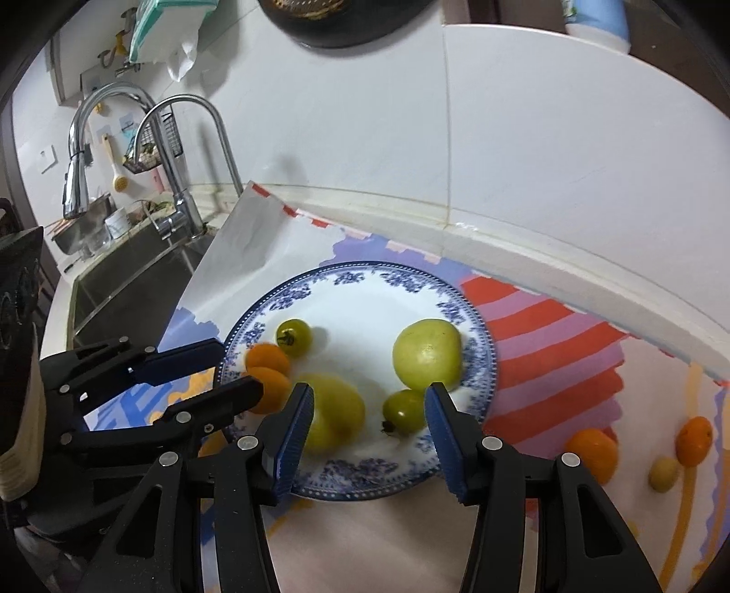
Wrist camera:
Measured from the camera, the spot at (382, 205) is 300 mm away.
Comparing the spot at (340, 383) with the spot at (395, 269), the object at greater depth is the spot at (395, 269).
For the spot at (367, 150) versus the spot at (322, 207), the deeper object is the spot at (322, 207).
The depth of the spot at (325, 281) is 272 mm.
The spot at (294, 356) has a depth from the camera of 213 mm.
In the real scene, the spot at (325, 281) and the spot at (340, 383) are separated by 137 mm, point to point.
